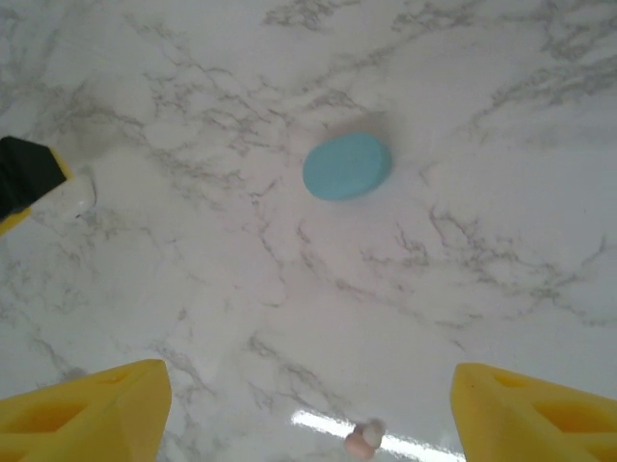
Measured from the camera, the salmon-pink bud @ (363, 437) is 0.262 m away.
The distance separating the surface at (314, 266) and the salmon-pink bud @ (363, 437) is roughly 0.126 m.
From where the picture was taken, the surface at (397, 397) is about 0.258 m away.
Of the surface at (231, 285) and the surface at (74, 72), the one in front from the camera's view is the surface at (231, 285).
